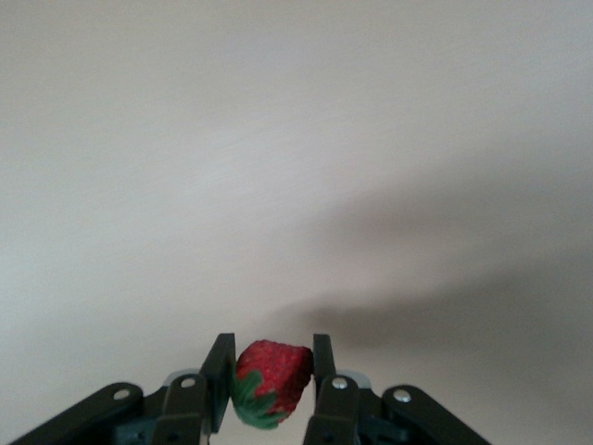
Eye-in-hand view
Comparing point (x=47, y=136) with the strawberry at (x=274, y=375), the object at greater depth is point (x=47, y=136).
Between point (x=108, y=418) and the strawberry at (x=274, y=375), the distance is 0.054 metres.
As the crow flies, point (x=47, y=136) to point (x=507, y=124) is 0.274 metres.
Of point (x=108, y=418) and point (x=180, y=207), the one nearer the lens is point (x=108, y=418).
